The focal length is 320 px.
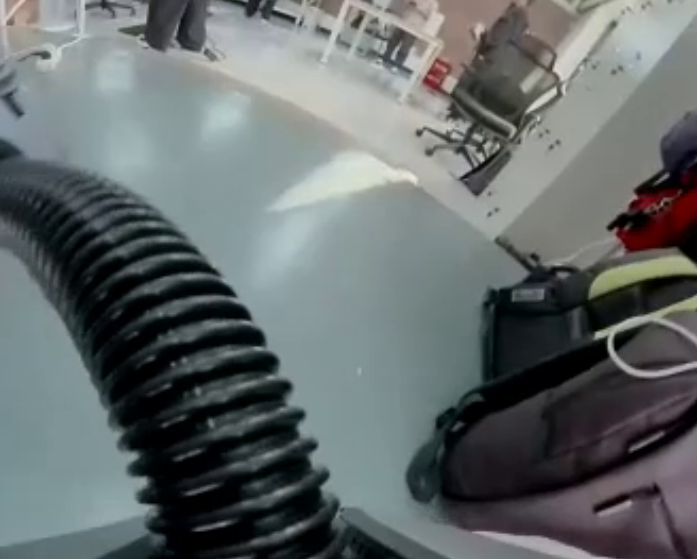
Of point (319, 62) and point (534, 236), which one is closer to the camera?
point (534, 236)

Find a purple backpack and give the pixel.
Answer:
(625, 430)

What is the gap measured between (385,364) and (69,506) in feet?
1.579

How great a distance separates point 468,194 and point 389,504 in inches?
89.52

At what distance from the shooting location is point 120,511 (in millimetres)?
213

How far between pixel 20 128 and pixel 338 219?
797mm

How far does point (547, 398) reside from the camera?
36.3 centimetres

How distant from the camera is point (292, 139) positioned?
0.913 meters

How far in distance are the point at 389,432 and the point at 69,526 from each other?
1.404 ft

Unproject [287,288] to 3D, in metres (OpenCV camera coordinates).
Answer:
(-0.100, 0.012, 0.531)

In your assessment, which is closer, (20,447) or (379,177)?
(20,447)

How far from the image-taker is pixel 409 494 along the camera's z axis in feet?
1.281

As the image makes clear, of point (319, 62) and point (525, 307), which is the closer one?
point (525, 307)

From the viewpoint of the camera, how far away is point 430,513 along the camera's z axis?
0.376m

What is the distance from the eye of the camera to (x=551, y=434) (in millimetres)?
309

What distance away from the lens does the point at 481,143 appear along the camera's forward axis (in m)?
2.947

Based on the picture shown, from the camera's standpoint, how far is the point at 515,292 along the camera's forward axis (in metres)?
0.667

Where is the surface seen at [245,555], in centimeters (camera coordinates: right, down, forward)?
(-2.0, 5.9, 5.0)
